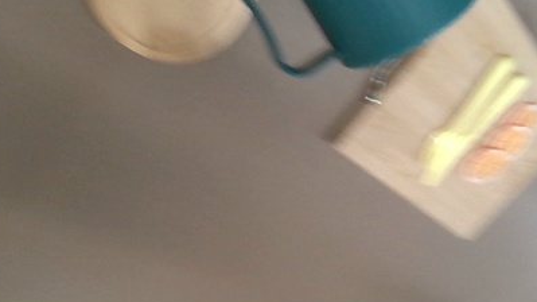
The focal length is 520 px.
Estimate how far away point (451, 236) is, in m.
0.800
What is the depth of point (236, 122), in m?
0.532
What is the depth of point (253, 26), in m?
0.481
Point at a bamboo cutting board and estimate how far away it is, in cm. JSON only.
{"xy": [384, 138], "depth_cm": 60.4}
